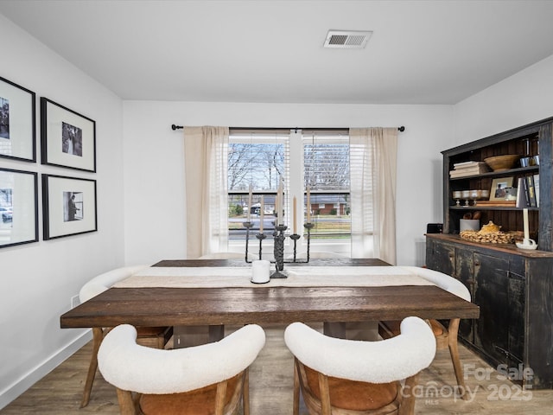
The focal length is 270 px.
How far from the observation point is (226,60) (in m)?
2.31

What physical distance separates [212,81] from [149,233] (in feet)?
6.10

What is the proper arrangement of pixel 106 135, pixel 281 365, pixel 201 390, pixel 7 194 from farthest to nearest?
1. pixel 106 135
2. pixel 281 365
3. pixel 7 194
4. pixel 201 390

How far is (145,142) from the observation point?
10.5ft

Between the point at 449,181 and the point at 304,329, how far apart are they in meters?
2.61

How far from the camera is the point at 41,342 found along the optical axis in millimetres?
2055

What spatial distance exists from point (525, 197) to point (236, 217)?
8.85ft

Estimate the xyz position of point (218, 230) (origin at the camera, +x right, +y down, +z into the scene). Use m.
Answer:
(-0.68, 0.27, 3.17)

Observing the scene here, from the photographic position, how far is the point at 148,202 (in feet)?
10.6

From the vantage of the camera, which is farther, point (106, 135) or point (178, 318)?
point (106, 135)

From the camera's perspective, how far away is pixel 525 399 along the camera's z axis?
72.0 inches

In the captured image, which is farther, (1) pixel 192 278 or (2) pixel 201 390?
(1) pixel 192 278

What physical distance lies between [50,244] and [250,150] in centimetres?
210

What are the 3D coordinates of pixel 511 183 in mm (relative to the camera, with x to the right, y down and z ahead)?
(2138, -217, 2480)

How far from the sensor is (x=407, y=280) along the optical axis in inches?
71.6

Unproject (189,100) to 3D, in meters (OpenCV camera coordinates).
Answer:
(-1.02, -1.25, 3.19)

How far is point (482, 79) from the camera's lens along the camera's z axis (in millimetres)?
2674

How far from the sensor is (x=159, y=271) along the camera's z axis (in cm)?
206

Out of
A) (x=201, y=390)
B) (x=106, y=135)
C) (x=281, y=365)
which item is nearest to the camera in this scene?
(x=201, y=390)

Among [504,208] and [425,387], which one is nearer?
[425,387]

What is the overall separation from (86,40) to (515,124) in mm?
3717

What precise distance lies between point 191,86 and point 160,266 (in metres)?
1.82

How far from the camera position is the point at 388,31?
1.92 meters
